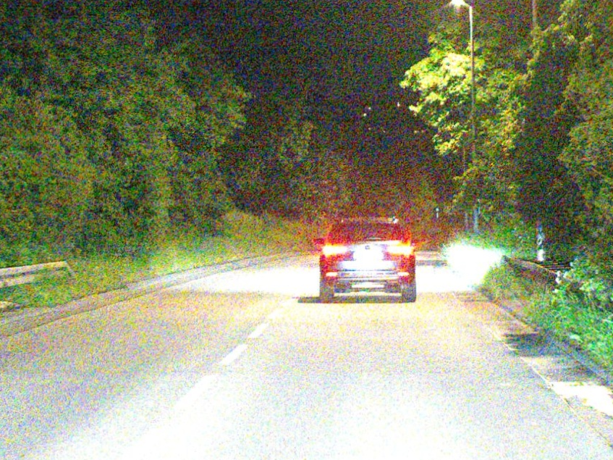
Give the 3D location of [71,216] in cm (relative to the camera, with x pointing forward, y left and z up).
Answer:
(4345, 411, 23)

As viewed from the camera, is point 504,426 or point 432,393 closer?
point 504,426

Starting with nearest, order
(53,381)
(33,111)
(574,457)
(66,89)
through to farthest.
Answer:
(574,457), (53,381), (33,111), (66,89)

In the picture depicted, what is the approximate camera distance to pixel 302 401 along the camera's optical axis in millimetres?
21157

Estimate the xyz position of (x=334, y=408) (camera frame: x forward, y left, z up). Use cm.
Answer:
(2038, -23, -145)

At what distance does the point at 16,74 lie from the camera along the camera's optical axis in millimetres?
57328

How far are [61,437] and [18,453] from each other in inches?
49.1

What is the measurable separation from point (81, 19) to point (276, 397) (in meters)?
38.8

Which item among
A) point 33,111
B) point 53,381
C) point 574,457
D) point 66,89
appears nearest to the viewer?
point 574,457

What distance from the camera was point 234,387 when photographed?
2316cm

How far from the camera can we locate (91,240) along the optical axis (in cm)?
5037

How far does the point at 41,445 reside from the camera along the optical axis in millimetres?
17271

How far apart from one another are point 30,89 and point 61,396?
2867cm

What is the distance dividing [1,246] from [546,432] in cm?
2181

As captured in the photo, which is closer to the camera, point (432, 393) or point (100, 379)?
point (432, 393)

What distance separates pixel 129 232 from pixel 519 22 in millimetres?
25726

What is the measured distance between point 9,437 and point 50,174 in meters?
25.1

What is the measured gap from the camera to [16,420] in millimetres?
19507

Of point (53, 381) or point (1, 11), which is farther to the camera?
point (1, 11)

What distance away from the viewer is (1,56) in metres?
49.6

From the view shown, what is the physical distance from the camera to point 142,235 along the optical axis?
5832cm

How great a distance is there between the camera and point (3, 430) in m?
18.6

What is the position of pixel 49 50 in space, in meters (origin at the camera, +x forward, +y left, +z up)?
(58.11, 6.00, 4.16)
